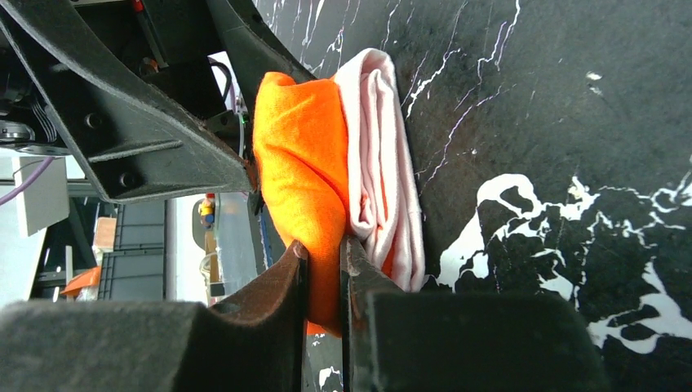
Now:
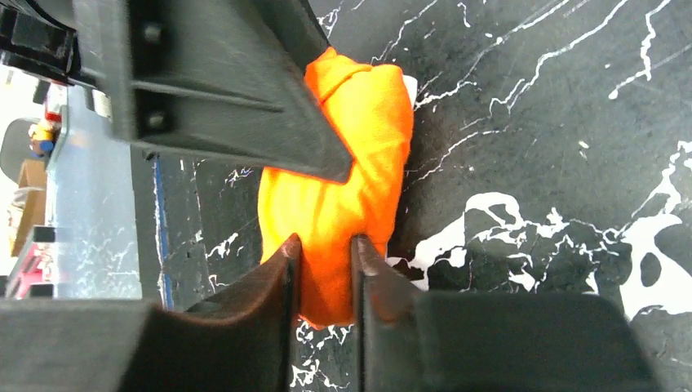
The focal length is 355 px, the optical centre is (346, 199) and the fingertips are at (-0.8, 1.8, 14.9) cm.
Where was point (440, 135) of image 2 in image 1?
[438, 123]
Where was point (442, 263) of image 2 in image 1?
[467, 275]
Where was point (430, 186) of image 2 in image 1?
[440, 184]
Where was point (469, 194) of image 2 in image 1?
[478, 184]
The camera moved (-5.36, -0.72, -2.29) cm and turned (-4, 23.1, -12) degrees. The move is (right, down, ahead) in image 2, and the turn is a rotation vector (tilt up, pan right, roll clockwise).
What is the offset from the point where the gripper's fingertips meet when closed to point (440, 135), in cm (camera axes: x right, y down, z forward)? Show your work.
Match in image 1: (438, 123)
Lens distortion: small
With the camera's turn undone = (438, 123) rotated by (4, -23.1, 12) degrees = (310, 105)
Shift in x = 310 - 440 = -130 px
Pixels from centre = 310 - 346 = -36 px
Depth = (focal length × move right - pixels from centre × move ahead) / shift = (355 × (-5.36) - (-36) × (-2.29)) / (-130) = (-1902.8 - 82.44) / (-130) = -1985.24 / (-130) = 15.3 cm
Right of the camera = (x - centre x) × depth / focal length = (440 - 346) × 15.3 / 355 = 4.1 cm
Down from the camera = (y - centre y) × depth / focal length = (135 - 199) × 15.3 / 355 = -2.8 cm
From the fingertips = (right, down, depth) - fingertips = (4.1, -2.8, 15.3) - (-0.8, 1.8, 14.9) = (4.9, -4.6, 0.4) cm
Between the fingers? no
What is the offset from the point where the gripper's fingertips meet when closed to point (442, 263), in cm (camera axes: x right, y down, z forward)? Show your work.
Match in image 1: (467, 275)
Lens distortion: small
With the camera's turn undone = (467, 275) rotated by (4, -23.1, 12) degrees = (305, 254)
Shift in x = 305 - 442 = -137 px
Pixels from centre = 305 - 346 = -41 px
Depth = (focal length × move right - pixels from centre × move ahead) / shift = (355 × (-5.36) - (-41) × (-2.29)) / (-137) = (-1902.8 - 93.89) / (-137) = -1996.69 / (-137) = 14.6 cm
Right of the camera = (x - centre x) × depth / focal length = (442 - 346) × 14.6 / 355 = 3.9 cm
Down from the camera = (y - centre y) × depth / focal length = (263 - 199) × 14.6 / 355 = 2.6 cm
From the fingertips = (right, down, depth) - fingertips = (3.9, 2.6, 14.6) - (-0.8, 1.8, 14.9) = (4.7, 0.8, -0.3) cm
Between the fingers? maybe
